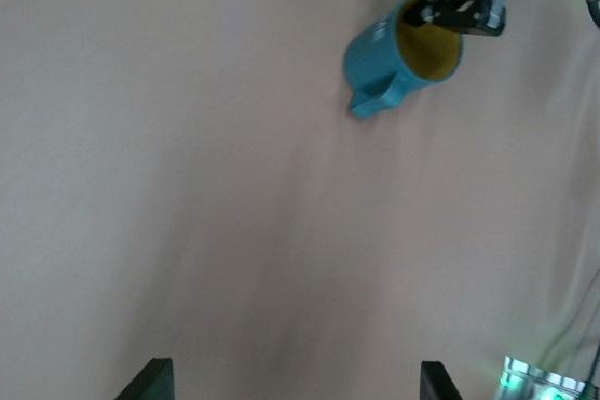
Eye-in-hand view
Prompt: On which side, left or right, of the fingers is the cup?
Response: right

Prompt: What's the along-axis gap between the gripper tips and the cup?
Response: roughly 8.7 inches

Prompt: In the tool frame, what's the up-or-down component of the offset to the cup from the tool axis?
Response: up 6.9 inches

